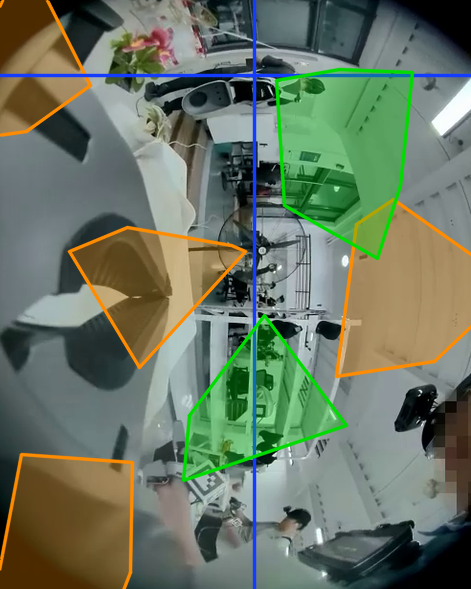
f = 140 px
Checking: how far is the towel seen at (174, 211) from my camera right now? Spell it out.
forty-one centimetres
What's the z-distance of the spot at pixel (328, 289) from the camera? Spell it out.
six hundred fifty-six centimetres
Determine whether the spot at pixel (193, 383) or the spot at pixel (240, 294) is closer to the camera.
the spot at pixel (193, 383)
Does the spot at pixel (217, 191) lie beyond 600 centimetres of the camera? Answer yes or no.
no
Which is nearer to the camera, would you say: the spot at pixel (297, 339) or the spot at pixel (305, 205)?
the spot at pixel (297, 339)
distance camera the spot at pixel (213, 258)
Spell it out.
two hundred thirty-nine centimetres
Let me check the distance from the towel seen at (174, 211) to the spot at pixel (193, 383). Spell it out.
two hundred thirteen centimetres
